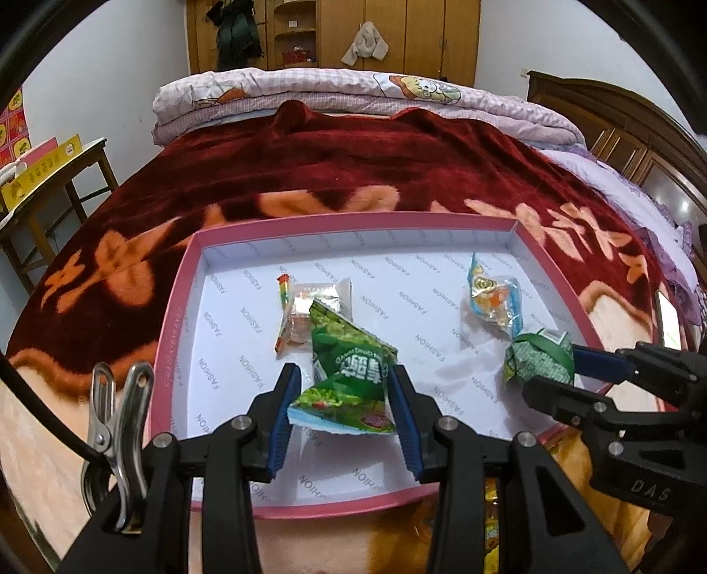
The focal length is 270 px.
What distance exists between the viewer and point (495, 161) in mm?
451

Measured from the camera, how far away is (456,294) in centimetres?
18.8

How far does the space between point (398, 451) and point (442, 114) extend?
1.041m

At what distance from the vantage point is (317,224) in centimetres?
19.1

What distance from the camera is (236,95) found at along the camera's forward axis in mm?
641

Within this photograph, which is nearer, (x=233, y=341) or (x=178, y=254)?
(x=233, y=341)

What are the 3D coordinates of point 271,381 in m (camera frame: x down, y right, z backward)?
(0.044, -0.039, -0.142)

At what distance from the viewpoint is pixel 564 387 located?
0.093 meters

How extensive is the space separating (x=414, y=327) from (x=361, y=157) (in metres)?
0.323

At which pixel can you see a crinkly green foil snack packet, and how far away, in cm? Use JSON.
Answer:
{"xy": [349, 375], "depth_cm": 10.2}

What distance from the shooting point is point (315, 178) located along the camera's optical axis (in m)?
0.302

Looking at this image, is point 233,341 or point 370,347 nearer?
point 370,347

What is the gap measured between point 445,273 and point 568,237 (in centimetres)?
23.1

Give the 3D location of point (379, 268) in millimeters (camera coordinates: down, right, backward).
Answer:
(-25, 28, -199)

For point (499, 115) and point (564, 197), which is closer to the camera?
point (564, 197)

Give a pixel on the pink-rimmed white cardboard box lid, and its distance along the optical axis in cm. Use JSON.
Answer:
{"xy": [175, 309], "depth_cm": 13.6}

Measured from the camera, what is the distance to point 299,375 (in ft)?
0.377

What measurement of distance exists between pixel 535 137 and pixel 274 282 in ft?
4.101

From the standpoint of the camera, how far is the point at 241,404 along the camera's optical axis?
0.132m
